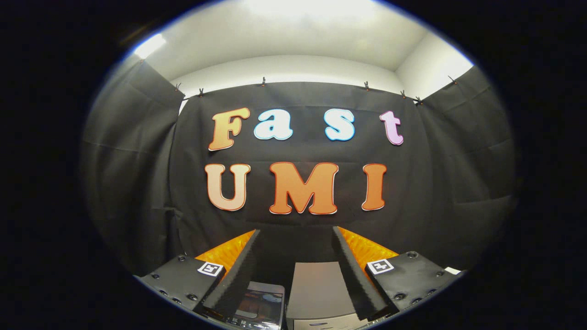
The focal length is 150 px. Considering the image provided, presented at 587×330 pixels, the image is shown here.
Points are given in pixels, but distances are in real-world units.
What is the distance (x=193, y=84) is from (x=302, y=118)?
60.59 inches

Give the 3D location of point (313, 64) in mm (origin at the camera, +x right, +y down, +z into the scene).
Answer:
(168, -1285, 1196)

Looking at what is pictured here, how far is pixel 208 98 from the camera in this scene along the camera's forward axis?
3.477 ft

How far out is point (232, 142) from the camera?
911mm

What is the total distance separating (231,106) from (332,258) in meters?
1.41

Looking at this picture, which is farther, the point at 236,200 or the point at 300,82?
the point at 300,82

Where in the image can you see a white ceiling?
[294,31]

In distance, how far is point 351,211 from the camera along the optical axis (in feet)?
2.56

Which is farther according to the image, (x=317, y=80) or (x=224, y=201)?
(x=317, y=80)

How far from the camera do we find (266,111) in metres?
0.98

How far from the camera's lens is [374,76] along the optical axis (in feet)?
3.89

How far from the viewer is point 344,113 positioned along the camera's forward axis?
96.4 cm

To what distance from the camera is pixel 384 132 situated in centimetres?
91.8

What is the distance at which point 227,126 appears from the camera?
949mm

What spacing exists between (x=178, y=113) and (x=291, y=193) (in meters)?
1.23

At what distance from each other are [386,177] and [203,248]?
1359 millimetres

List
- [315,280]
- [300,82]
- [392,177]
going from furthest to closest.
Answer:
1. [300,82]
2. [392,177]
3. [315,280]

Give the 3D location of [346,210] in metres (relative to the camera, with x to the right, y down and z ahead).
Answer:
(0.273, 0.250, 0.783)
